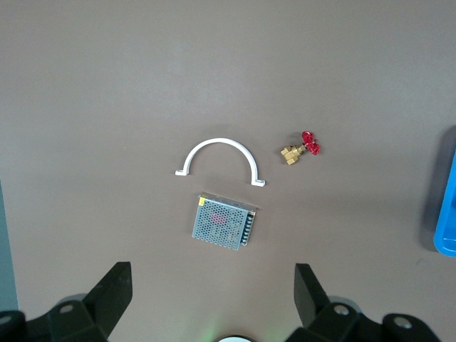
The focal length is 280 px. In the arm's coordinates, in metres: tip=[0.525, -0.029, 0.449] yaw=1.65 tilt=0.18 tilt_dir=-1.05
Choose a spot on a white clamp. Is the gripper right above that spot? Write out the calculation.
White clamp: at (257, 182)
Spot straight below the gripper: (260, 168)
Offset right in the image ≈ -0.004 m
Offset up in the image ≈ -0.028 m
Image right, in the arm's axes = (cos(yaw), sin(yaw)) = (cos(1.65), sin(1.65)) = (-0.079, 0.997)
Image up, in the arm's axes = (-sin(yaw), cos(yaw)) = (-0.997, -0.079)
Move = offset right × image right + offset up × image up = -0.004 × (-0.079, 0.997) + (-0.028) × (-0.997, -0.079) = (0.028, -0.002) m
New position = tip + move = (0.525, -0.029) + (0.028, -0.002) = (0.553, -0.031) m
Length of the move = √(0.028² + (-0.002)²) = 0.028 m
Lined up (within 0.02 m)? 0.028 ≥ 0.02, so no
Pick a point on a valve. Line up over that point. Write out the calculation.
Valve: at (292, 153)
Spot straight below the gripper: (260, 168)
Offset right in the image ≈ 0.068 m
Offset up in the image ≈ 0.034 m
Image right, in the arm's axes = (cos(yaw), sin(yaw)) = (cos(1.65), sin(1.65)) = (-0.079, 0.997)
Image up, in the arm's axes = (-sin(yaw), cos(yaw)) = (-0.997, -0.079)
Move = offset right × image right + offset up × image up = 0.068 × (-0.079, 0.997) + 0.034 × (-0.997, -0.079) = (-0.039, 0.065) m
New position = tip + move = (0.525, -0.029) + (-0.039, 0.065) = (0.486, 0.036) m
Length of the move = √((-0.039)² + 0.065²) = 0.076 m
Lined up before the move (within 0.02 m)? 0.076 ≥ 0.02, so no
